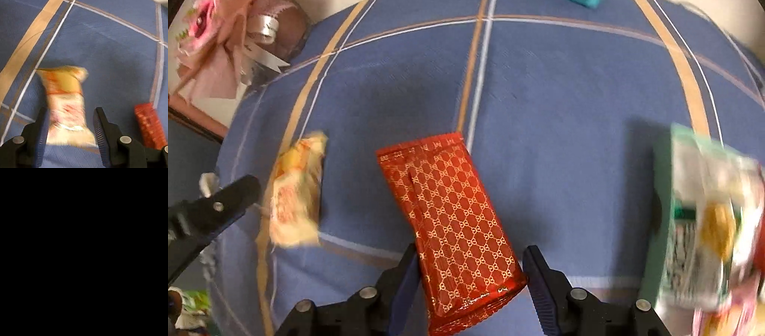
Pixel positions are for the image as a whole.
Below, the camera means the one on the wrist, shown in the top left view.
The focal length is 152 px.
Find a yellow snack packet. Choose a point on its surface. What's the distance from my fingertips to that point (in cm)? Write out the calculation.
Where the fingertips would meet: pixel (69, 112), depth ≈ 13.1 cm
Yellow snack packet: pixel (66, 103), depth ≈ 16.6 cm
Ahead = object depth - fingertip depth = 16.6 - 13.1 = 3.5 cm
Right of the fingertips ≈ -0.4 cm
Down from the fingertips ≈ -0.1 cm
Total distance = √(ahead² + right² + down²) = √(3.5² + (-0.4)² + (-0.1)²) = 3.5 cm
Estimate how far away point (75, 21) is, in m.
0.260
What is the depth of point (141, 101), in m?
0.222
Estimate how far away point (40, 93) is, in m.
0.204
